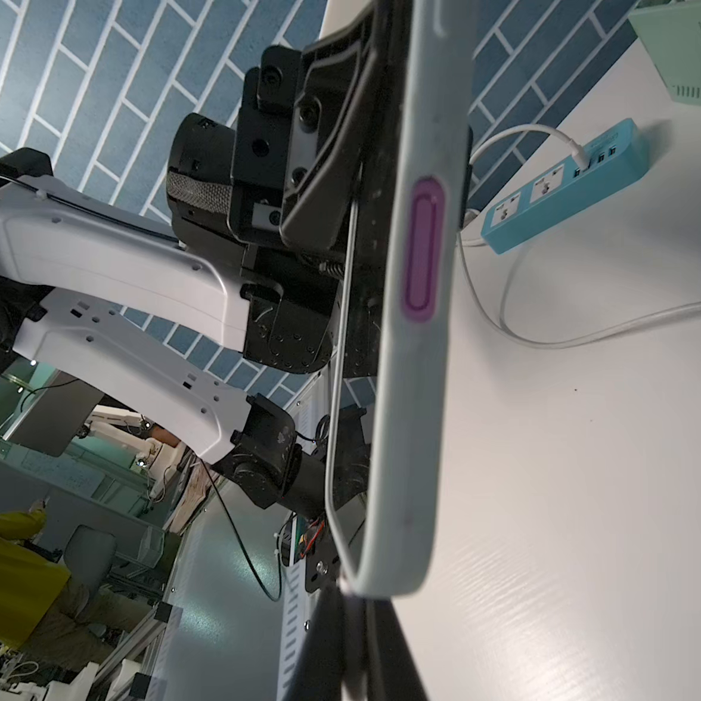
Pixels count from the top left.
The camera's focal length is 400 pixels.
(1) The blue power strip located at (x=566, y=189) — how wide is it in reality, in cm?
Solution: Looks like 5.2 cm.
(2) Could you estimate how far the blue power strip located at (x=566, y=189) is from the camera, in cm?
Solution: 38.2 cm, roughly.
